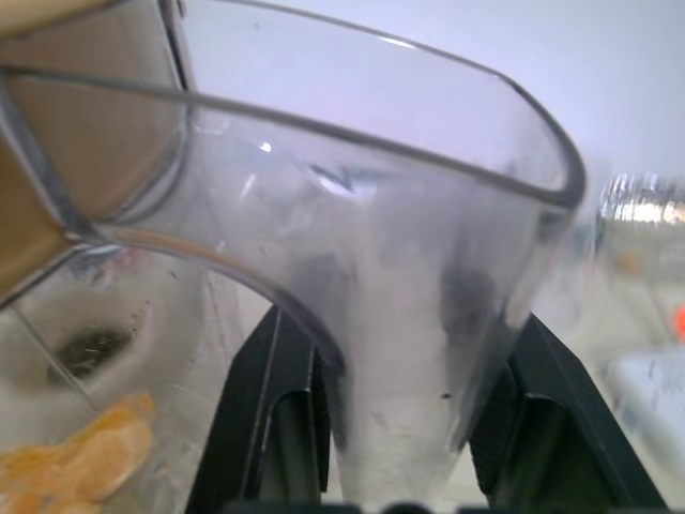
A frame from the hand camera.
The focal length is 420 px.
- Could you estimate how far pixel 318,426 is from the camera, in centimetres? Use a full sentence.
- Seen from the camera, pixel 318,426 lies at a depth of 6.6 centimetres.
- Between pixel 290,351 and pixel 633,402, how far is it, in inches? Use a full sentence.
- Measured point to point, pixel 633,402 and pixel 290,351 are 14.1 inches apart.
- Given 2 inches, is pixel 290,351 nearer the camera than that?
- no
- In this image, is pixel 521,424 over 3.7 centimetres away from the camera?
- yes
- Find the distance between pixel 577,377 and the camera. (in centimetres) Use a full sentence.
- The z-distance from the camera to pixel 577,377 is 6.8 centimetres.
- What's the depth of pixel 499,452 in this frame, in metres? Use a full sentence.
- Pixel 499,452 lies at roughly 0.067 metres from the camera.
